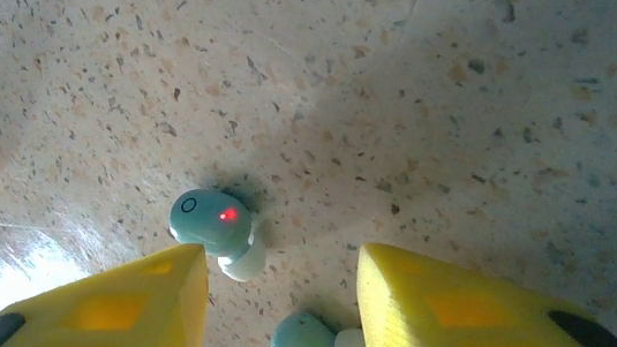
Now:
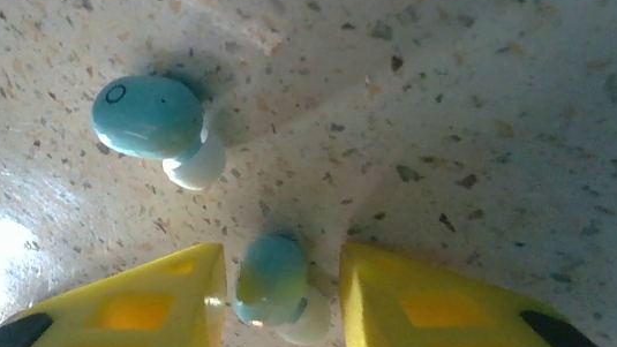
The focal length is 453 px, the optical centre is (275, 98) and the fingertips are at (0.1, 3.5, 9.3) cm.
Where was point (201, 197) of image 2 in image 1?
[244, 283]
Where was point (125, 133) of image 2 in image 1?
[191, 234]
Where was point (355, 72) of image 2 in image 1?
[365, 210]
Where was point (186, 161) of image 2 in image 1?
[236, 260]
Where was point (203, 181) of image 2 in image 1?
[248, 276]
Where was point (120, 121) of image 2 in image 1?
[189, 225]
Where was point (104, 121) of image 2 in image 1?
[177, 223]
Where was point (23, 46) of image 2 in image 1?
[121, 151]
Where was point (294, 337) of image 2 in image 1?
out of view
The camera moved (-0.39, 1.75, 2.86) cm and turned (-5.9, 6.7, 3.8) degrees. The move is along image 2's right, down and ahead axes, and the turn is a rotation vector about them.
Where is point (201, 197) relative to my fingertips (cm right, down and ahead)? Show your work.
In image 1: (244, 283)
Lens distortion: small
Without the rotation = (244, 283) rotated by (5.9, -6.7, -3.8) degrees = (203, 236)
Disparity in y = 236 − 197 = 39 px
Pixels from centre = 236 − 98 = 138 px
Depth = (focal length × move down − pixels from centre × move ahead) / disparity = (453 × 1.75 − 138 × 2.86) / 39 = (792.75 − 394.68) / 39 = 398.07 / 39 = 10.2 cm
Right of the camera = (x − centre x) × depth / focal length = (201 − 275) × 10.2 / 453 = -1.7 cm
Down from the camera = (y − centre y) × depth / focal length = (197 − 98) × 10.2 / 453 = 2.2 cm
Offset = (right, down, depth) − fingertips = (-1.7, 2.2, 10.2) − (0.1, 3.5, 9.3) = (-1.8, -1.3, 0.9) cm
Would closing now pinch that exact spot? maybe
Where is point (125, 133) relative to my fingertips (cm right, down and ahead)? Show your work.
In image 1: (191, 234)
Lens distortion: small
Without the rotation = (191, 234) rotated by (5.9, -6.7, -3.8) degrees = (146, 194)
Disparity in y = 194 − 133 = 61 px
Pixels from centre = 194 − 98 = 96 px
Depth = (focal length × move down − pixels from centre × move ahead) / disparity = (453 × 1.75 − 96 × 2.86) / 61 = (792.75 − 274.56) / 61 = 518.19 / 61 = 8.5 cm
Right of the camera = (x − centre x) × depth / focal length = (125 − 275) × 8.5 / 453 = -2.8 cm
Down from the camera = (y − centre y) × depth / focal length = (133 − 98) × 8.5 / 453 = 0.7 cm
Offset = (right, down, depth) − fingertips = (-2.8, 0.7, 8.5) − (0.1, 3.5, 9.3) = (-2.9, -2.8, -0.8) cm
Would closing now pinch that exact spot? no
